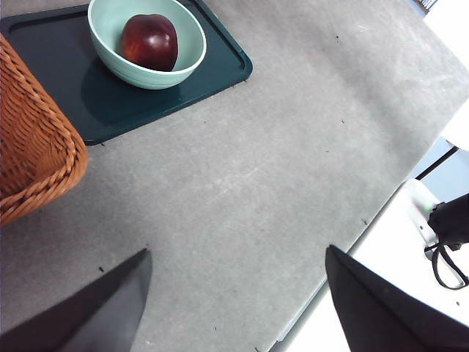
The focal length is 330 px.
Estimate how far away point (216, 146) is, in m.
0.39
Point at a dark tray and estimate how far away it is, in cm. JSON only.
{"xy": [105, 106], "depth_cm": 35.0}
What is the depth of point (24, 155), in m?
0.28
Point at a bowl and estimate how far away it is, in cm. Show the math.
Pixel: (108, 15)
Endpoints: (93, 44), (206, 44)
Size in pixels = 206 - 93 = 113 px
Actual size ~ 11.6 cm
Distance from the camera = focal length * actual size / size in pixels = 330 * 11.6 / 113 = 33.9 cm
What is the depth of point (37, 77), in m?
0.33
